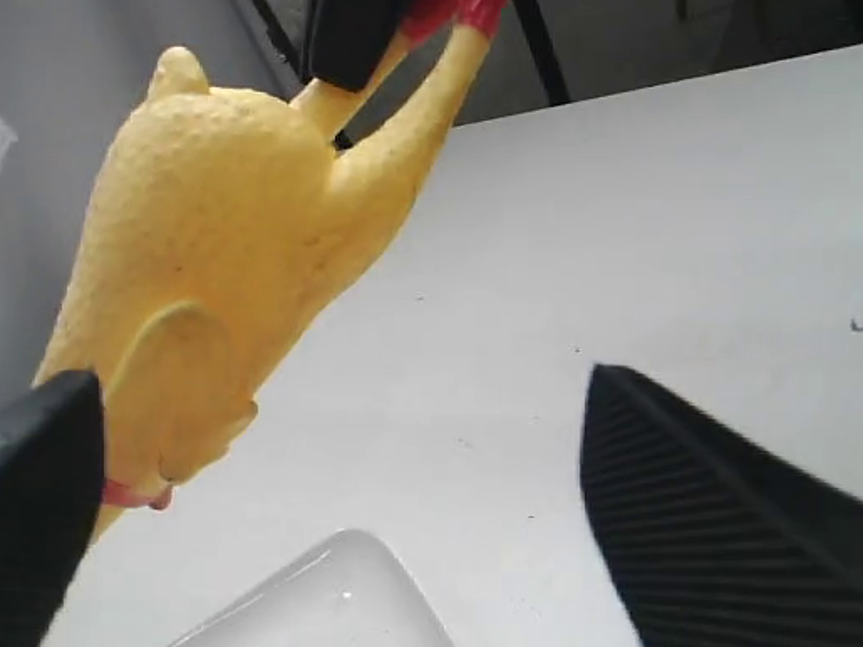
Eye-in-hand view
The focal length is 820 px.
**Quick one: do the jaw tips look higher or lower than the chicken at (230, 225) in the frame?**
In the frame, the jaw tips appear lower than the chicken at (230, 225).

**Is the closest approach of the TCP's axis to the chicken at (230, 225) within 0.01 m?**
No.

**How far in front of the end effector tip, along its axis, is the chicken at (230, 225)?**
The chicken at (230, 225) is 5 cm ahead.

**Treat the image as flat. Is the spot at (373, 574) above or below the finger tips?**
In the image, the spot at (373, 574) is below the finger tips.

